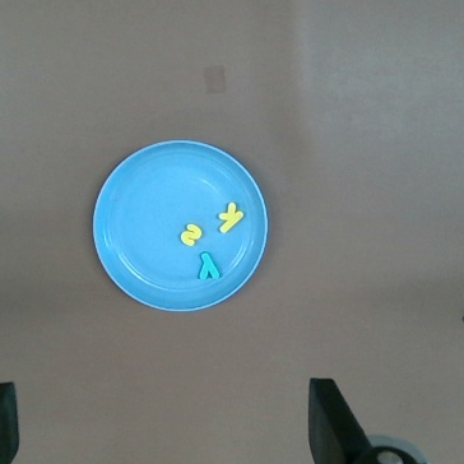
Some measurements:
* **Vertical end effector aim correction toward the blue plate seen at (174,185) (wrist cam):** up
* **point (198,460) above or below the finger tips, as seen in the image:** below
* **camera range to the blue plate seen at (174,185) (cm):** 57.7
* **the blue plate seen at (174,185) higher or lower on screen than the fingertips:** higher
